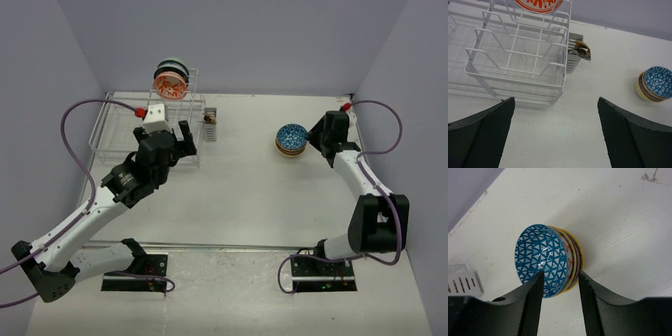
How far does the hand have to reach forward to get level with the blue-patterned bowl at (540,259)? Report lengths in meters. 0.09 metres
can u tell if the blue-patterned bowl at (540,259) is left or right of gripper Left
